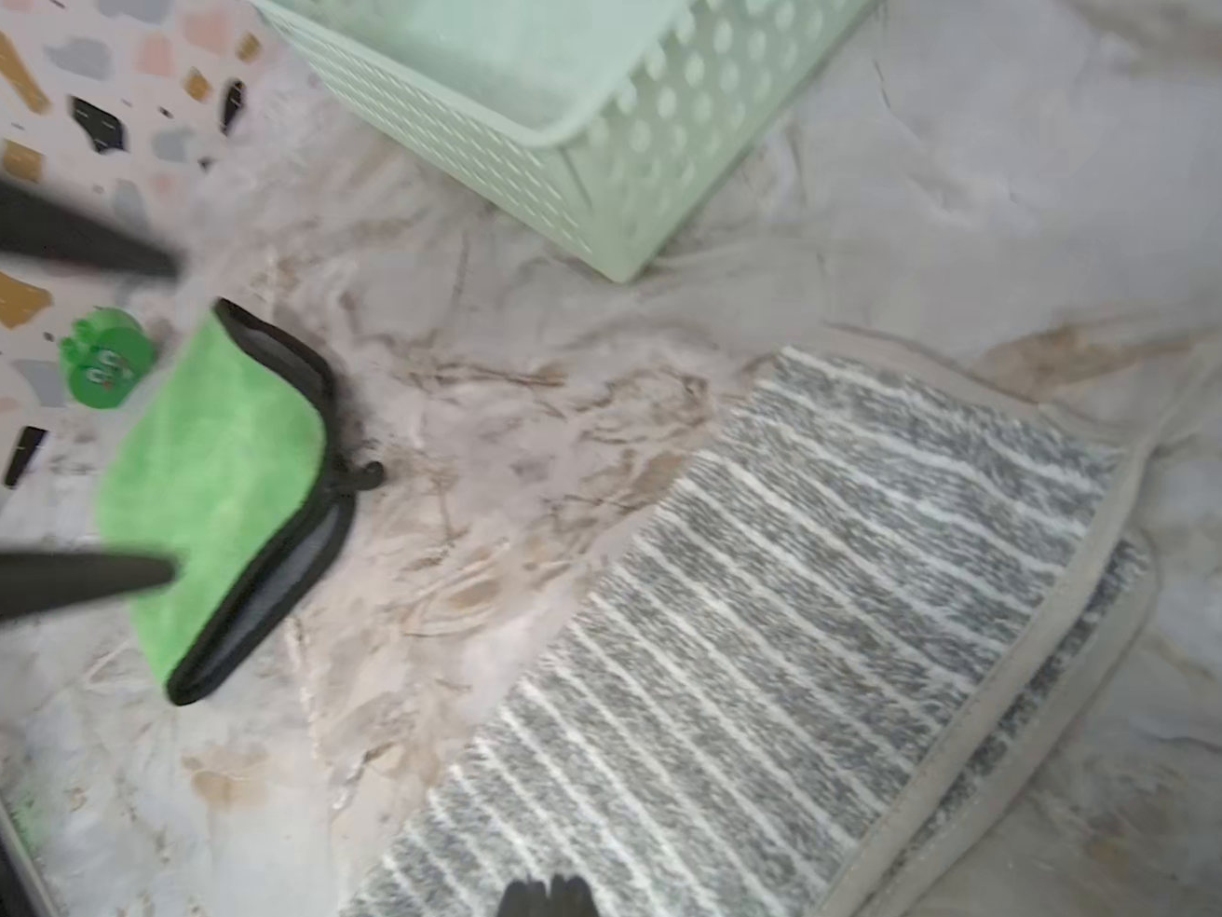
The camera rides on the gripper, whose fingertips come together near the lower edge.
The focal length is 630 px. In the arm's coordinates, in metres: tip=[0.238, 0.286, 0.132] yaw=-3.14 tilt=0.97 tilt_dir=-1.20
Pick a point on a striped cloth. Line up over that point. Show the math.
Striped cloth: pixel (777, 653)
Spot straight below the gripper: (726, 882)
Error right in the picture ≈ 0.023 m
Error up in the picture ≈ 0.064 m
Picture right, in the arm's axes = (cos(yaw), sin(yaw)) = (cos(-3.14), sin(-3.14)) = (-1.000, -0.002)
Picture up, in the arm's axes = (-sin(yaw), cos(yaw)) = (0.002, -1.000)
Move = error right × picture right + error up × picture up = 0.023 × (-1.000, -0.002) + 0.064 × (0.002, -1.000) = (-0.023, -0.064) m
Goal = tip + move = (0.238, 0.286) + (-0.023, -0.064) = (0.215, 0.222) m
Distance to move = √((-0.023)² + (-0.064)²) = 0.068 m
Lined up before moving (within 0.02 m)? 0.068 ≥ 0.02, so no
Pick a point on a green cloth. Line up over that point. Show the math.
Green cloth: pixel (211, 474)
Spot straight below the gripper: (726, 882)
Error right in the picture ≈ -0.254 m
Error up in the picture ≈ 0.181 m
Picture right, in the arm's axes = (cos(yaw), sin(yaw)) = (cos(-3.14), sin(-3.14)) = (-1.000, -0.002)
Picture up, in the arm's axes = (-sin(yaw), cos(yaw)) = (0.002, -1.000)
Move = error right × picture right + error up × picture up = -0.254 × (-1.000, -0.002) + 0.181 × (0.002, -1.000) = (0.254, -0.180) m
Goal = tip + move = (0.238, 0.286) + (0.254, -0.180) = (0.492, 0.106) m
Distance to move = √(0.254² + (-0.180)²) = 0.311 m
Lined up before moving (within 0.02 m)? 0.311 ≥ 0.02, so no
